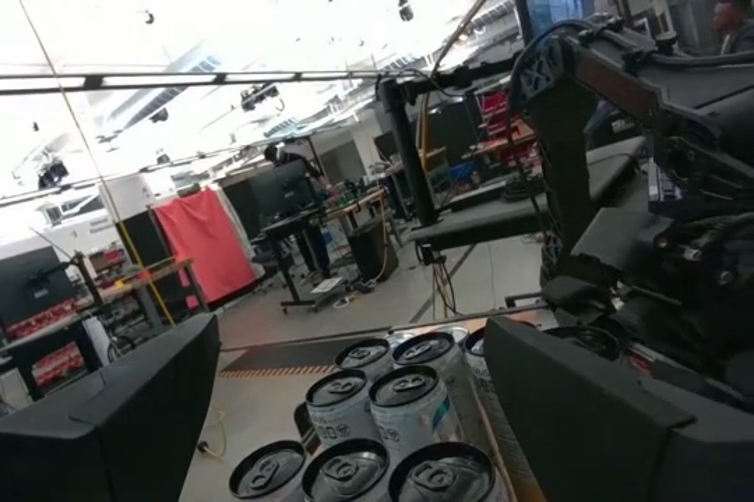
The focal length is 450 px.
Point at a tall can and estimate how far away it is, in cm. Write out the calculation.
Position in the image: (337, 399)
Endpoints: (308, 414), (369, 402)
Size in pixels = √((369 − 308)² + (414 − 402)²) = 62 px
Real size ≈ 4.7 cm
Depth = focal length × real size / size in pixels = 450 × 4.7 / 62 = 34.1 cm
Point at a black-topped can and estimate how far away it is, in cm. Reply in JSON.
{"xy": [265, 478], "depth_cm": 28.3}
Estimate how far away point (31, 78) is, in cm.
259.2
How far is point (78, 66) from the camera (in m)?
2.897
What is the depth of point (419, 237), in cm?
119.3
